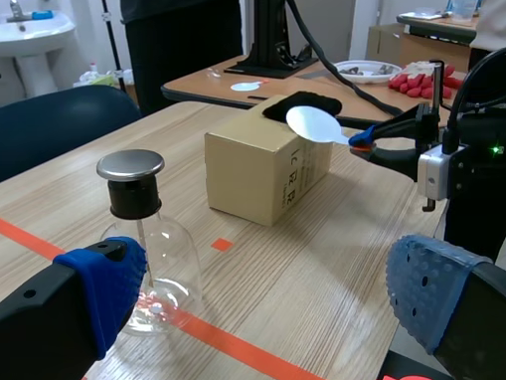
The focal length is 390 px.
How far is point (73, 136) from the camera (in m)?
0.718
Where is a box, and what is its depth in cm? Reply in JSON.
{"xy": [262, 167], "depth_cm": 44.0}
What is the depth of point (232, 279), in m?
0.410
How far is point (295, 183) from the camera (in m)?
0.495
